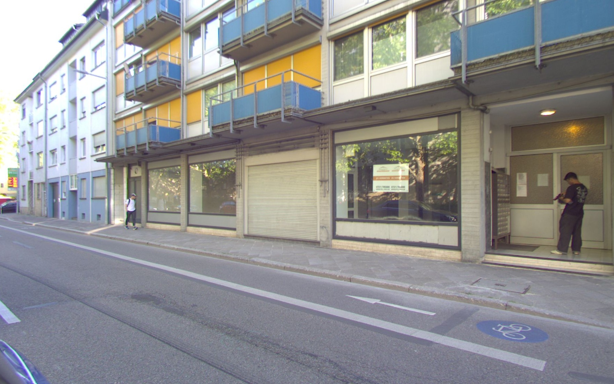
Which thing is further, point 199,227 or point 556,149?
point 199,227

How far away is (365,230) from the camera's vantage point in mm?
9463

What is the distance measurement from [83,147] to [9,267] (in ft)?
64.3

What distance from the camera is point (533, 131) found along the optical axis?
9060mm

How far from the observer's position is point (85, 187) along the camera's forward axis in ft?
79.3

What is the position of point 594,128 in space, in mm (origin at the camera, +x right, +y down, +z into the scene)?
(6706, -1444, 8246)

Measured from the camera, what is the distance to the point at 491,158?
26.4 feet

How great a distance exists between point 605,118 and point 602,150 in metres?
0.73

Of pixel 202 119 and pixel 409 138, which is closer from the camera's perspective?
pixel 409 138

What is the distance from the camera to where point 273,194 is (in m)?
11.8

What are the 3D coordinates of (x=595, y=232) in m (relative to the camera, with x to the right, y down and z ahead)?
(6.70, 0.92, 8.20)

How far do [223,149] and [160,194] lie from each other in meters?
6.92

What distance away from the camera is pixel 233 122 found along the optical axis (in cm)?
1089

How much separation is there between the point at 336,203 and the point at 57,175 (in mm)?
28317

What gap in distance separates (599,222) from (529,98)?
3.51 metres

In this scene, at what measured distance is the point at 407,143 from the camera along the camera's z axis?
986 cm

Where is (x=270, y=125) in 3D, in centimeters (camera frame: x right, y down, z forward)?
(-109, -191, 1035)

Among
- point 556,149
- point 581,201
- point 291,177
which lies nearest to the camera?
point 581,201

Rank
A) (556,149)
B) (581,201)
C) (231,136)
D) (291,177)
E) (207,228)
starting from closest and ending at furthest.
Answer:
(581,201) → (556,149) → (291,177) → (231,136) → (207,228)

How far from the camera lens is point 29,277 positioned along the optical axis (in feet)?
23.0

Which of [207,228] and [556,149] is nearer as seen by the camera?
[556,149]

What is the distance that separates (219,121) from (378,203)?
11.5 meters

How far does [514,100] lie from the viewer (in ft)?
24.1
